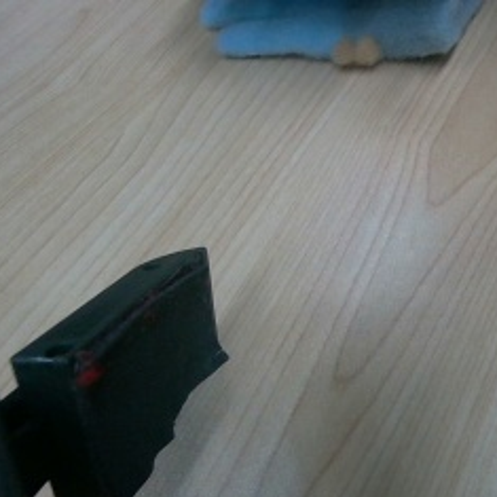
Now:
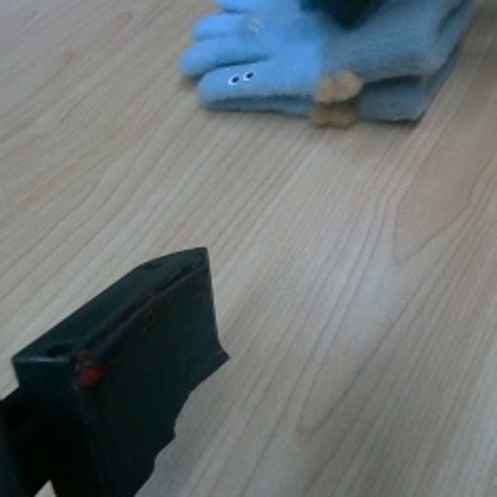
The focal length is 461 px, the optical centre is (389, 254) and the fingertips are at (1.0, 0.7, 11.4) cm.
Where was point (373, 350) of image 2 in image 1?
[410, 295]
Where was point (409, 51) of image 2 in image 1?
out of view
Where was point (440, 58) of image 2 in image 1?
out of view
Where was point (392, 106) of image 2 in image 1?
[420, 40]
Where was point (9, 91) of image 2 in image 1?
[28, 52]
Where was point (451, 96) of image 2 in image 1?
[485, 27]
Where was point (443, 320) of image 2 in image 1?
[483, 264]
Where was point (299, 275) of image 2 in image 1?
[329, 222]
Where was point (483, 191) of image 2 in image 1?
out of view
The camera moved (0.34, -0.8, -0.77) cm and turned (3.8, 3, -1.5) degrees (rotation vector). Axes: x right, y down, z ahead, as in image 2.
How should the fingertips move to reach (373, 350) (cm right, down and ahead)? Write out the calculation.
Same point in image 1: (410, 295)
Lens distortion: small
With the camera's turn undone = (410, 295) rotated by (-3.8, -3, 1.5) degrees = (384, 326)
Disparity in y = 326 − 350 = -24 px
Pixels from centre = 326 − 254 = 72 px
Depth = (focal length × move down − pixels from centre × move ahead) ÷ disparity = (461 × (-0.8) − 72 × (-0.77)) ÷ (-24) = (-368.8 − (-55.44)) ÷ (-24) = -313.36 ÷ (-24) = 13.1 cm
Right of the camera = (x − centre x) × depth ÷ focal length = (373 − 389) × 13.1 ÷ 461 = -0.5 cm
Down from the camera = (y − centre y) × depth ÷ focal length = (350 − 254) × 13.1 ÷ 461 = 2.7 cm
From the fingertips = (right, down, depth) − fingertips = (-0.5, 2.7, 13.1) − (1.0, 0.7, 11.4) = (-1.5, 2.0, 1.7) cm
Would the fingertips close on that exact spot? no
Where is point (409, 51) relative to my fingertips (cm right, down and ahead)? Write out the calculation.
Same point in image 1: out of view, so can't triangulate
Estimated depth ≈ 16.5 cm
Right of the camera = (x − centre x) × depth ÷ focal length = (409 − 389) × 16.5 ÷ 461 = 0.7 cm
Down from the camera = (y − centre y) × depth ÷ focal length = (51 − 254) × 16.5 ÷ 461 = -7.3 cm
From the fingertips = (right, down, depth) − fingertips = (0.7, -7.3, 16.5) − (1.0, 0.7, 11.4) = (-0.3, -8.0, 5.1) cm
Would the fingertips close on that exact spot? no
